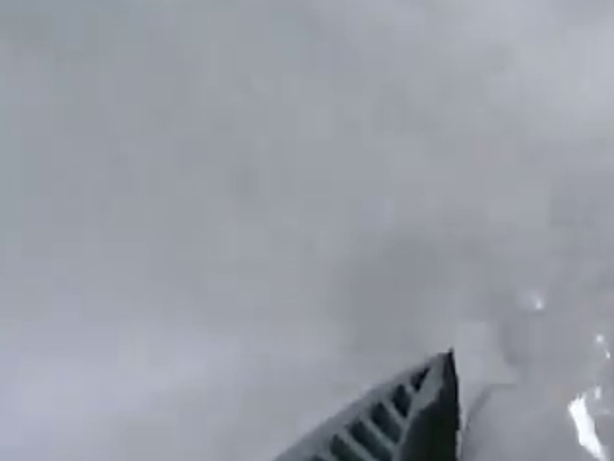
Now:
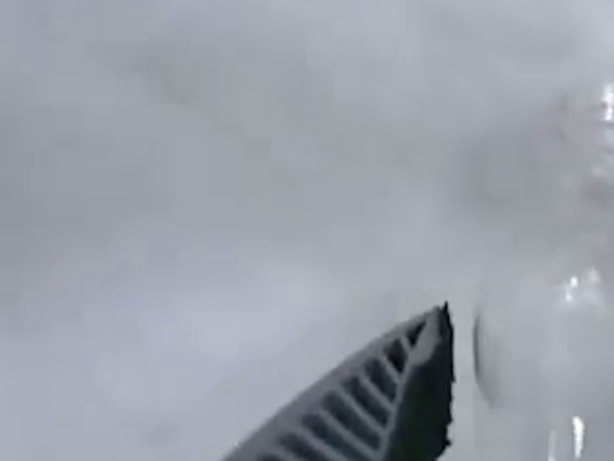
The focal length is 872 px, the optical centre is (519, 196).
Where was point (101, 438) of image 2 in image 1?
out of view
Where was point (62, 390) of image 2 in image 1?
out of view
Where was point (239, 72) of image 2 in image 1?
[81, 16]
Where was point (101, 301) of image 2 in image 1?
out of view
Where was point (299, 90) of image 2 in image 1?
[140, 57]
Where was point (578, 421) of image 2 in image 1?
out of view
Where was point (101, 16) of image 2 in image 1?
out of view
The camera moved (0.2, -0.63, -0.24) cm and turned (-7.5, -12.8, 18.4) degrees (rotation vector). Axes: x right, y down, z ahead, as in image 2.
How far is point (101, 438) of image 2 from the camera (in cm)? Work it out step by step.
Same point in image 1: out of view, so can't triangulate
Depth by eye ≈ 15.1 cm
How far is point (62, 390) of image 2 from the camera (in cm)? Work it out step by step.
Same point in image 1: out of view, so can't triangulate
Depth by eye ≈ 14.8 cm
